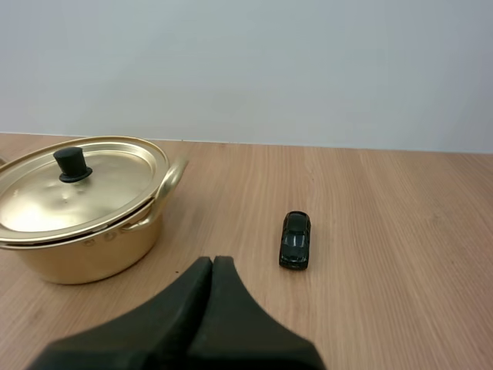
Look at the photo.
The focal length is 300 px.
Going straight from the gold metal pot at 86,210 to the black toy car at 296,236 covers 19 cm.
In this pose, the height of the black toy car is 2 cm.
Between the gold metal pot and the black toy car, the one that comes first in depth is the gold metal pot.
